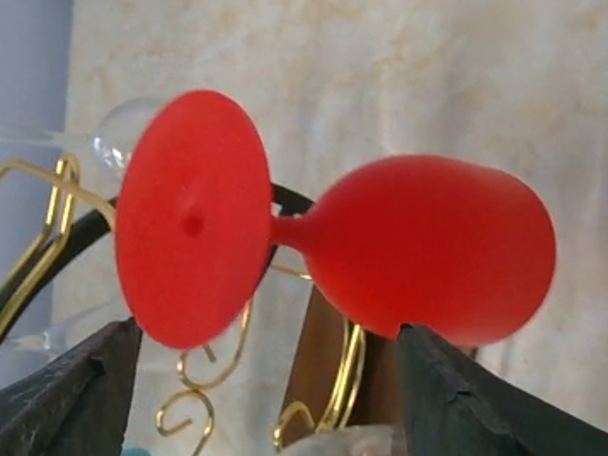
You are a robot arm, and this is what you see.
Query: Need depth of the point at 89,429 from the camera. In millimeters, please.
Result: 103 mm
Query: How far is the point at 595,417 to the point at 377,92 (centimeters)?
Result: 25.2 cm
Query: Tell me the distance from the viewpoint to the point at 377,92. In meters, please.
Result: 0.477 m
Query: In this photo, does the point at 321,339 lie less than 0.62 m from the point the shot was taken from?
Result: Yep
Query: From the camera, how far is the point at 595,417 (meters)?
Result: 0.362 m
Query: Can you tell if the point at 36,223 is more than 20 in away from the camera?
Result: Yep
